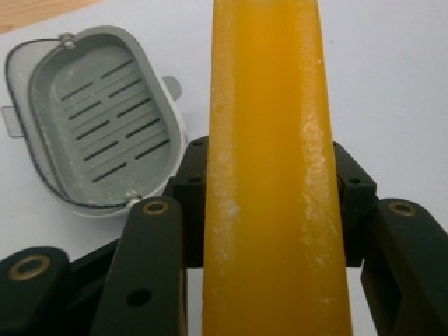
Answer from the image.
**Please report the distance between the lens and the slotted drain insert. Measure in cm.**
19.9 centimeters

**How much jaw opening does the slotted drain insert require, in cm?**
8.6 centimeters

